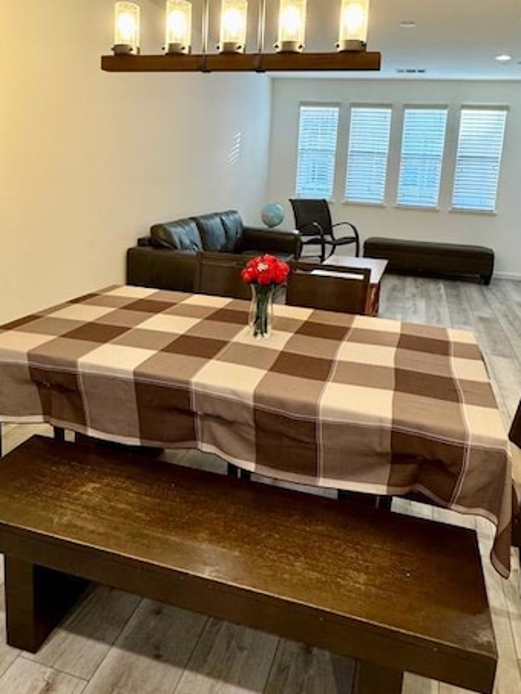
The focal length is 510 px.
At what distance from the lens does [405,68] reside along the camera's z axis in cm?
551

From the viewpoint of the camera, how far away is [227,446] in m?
1.58

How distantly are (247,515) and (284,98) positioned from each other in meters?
6.91

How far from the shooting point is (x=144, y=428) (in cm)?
162

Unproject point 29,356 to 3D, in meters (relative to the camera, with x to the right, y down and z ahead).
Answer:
(-0.73, 0.01, 1.65)

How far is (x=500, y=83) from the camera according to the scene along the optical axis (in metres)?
6.16

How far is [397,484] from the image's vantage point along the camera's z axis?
1.44 m

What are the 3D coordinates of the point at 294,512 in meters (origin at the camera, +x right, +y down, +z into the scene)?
(0.10, 0.44, 1.56)

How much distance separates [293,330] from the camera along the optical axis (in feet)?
6.58

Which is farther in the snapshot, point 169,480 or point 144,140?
point 144,140

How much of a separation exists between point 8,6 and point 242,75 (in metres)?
3.74

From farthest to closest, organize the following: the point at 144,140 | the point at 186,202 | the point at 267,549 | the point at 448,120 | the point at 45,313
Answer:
the point at 448,120, the point at 186,202, the point at 144,140, the point at 45,313, the point at 267,549

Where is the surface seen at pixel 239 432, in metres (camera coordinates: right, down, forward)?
(-0.06, 0.22, 1.54)

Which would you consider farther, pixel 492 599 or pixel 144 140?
pixel 144 140

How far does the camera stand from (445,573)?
1.36 meters

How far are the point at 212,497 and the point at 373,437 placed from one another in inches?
20.5

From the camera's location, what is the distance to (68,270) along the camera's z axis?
3363 mm

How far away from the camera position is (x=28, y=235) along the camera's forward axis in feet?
9.69

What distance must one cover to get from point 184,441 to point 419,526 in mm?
706

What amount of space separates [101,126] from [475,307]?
4.25 metres

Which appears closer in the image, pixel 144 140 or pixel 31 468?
pixel 31 468

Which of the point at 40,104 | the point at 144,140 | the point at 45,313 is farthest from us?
the point at 144,140

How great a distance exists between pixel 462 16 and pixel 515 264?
4172 mm
